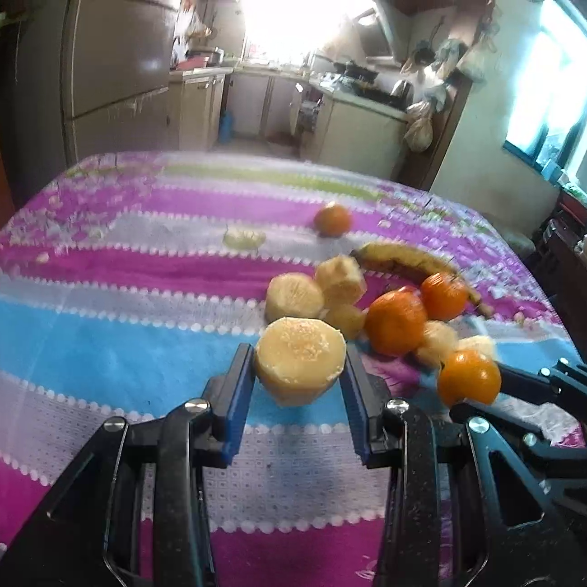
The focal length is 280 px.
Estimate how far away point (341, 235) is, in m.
0.278
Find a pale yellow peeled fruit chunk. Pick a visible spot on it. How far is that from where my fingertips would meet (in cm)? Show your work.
Where the fingertips would meet: pixel (292, 358), depth: about 13.1 cm
Pale yellow peeled fruit chunk: pixel (299, 359), depth: about 9.9 cm
Forward = object depth - fingertip depth = 9.9 - 13.1 = -3.2 cm
Right of the fingertips: about 0.3 cm
Down from the fingertips: about -0.8 cm
Distance = sqrt(forward^2 + right^2 + down^2) = sqrt((-3.2)^2 + 0.3^2 + (-0.8)^2) = 3.3 cm
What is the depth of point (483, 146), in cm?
105.7
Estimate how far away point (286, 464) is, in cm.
12.1
